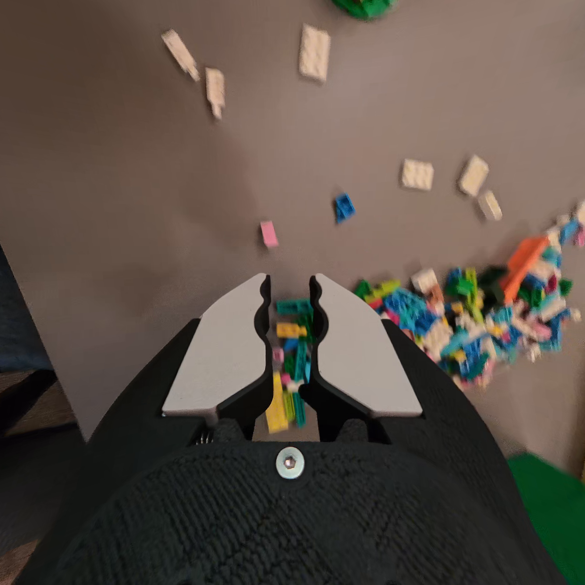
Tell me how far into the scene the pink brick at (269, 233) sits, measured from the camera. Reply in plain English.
In this image, the depth of the pink brick at (269, 233) is roughly 16.7 centimetres.
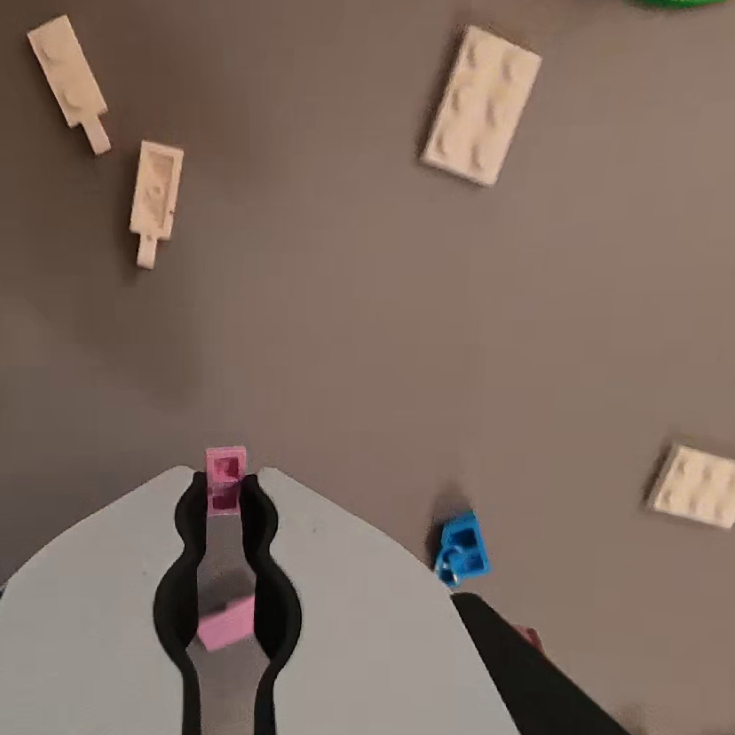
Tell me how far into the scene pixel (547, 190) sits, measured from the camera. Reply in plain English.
In this image, the depth of pixel (547, 190) is roughly 17.5 centimetres.
